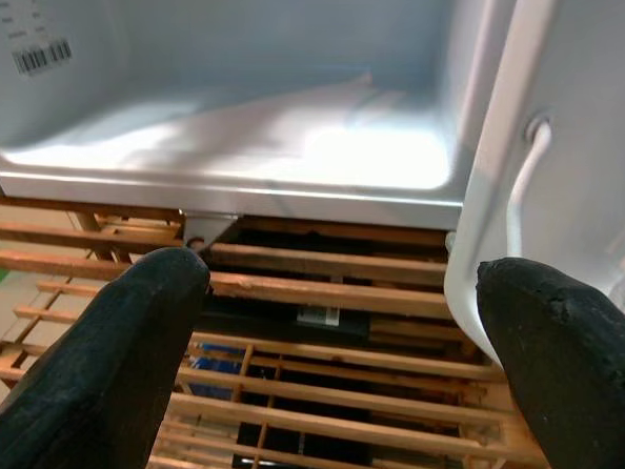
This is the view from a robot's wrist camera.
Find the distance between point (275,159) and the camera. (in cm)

~31.5 cm

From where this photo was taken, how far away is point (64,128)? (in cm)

~36.9 cm

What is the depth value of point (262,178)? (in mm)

~301 mm

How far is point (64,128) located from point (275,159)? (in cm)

~20.1 cm

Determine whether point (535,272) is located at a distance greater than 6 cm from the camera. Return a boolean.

True

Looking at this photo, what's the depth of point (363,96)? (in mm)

~383 mm

